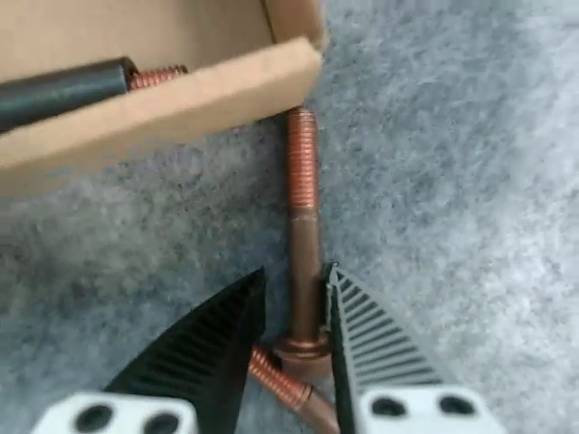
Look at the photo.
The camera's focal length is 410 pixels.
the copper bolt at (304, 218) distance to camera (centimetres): 12
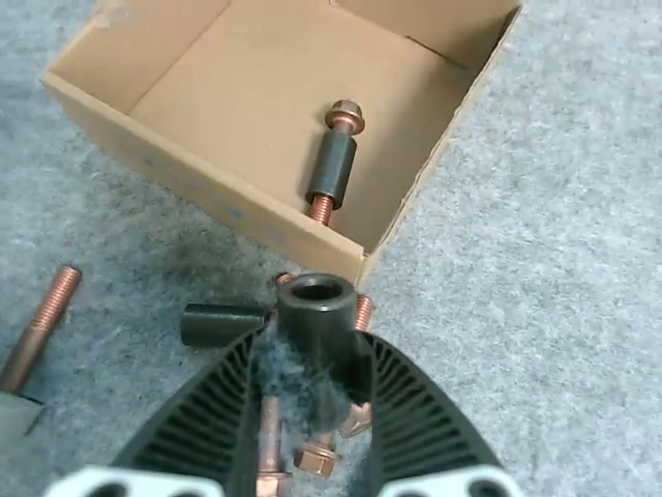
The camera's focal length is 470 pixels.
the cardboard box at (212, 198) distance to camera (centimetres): 20
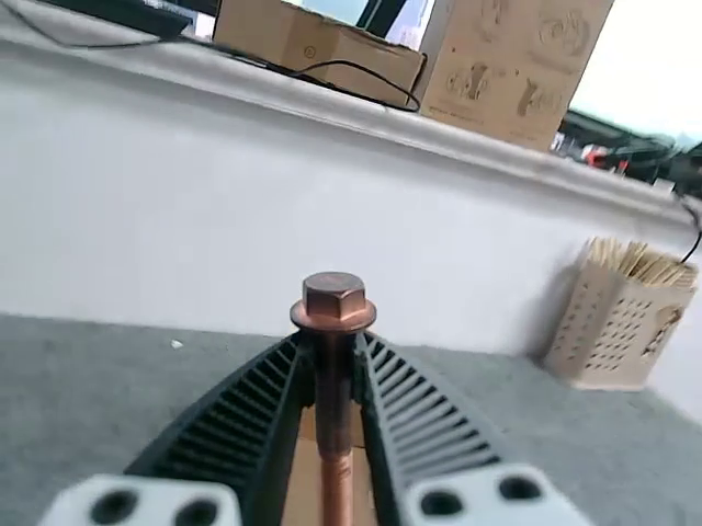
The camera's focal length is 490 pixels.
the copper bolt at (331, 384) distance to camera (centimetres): 12
